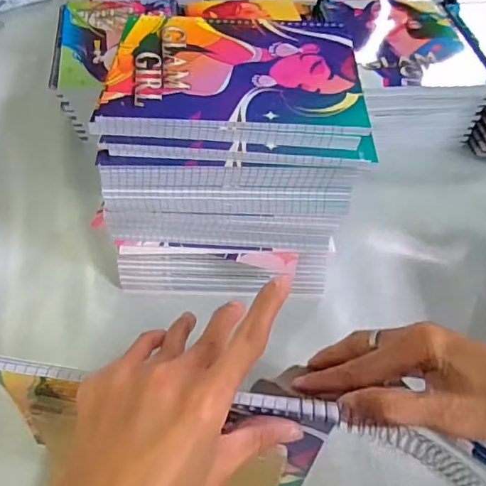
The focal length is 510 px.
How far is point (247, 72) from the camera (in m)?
0.405
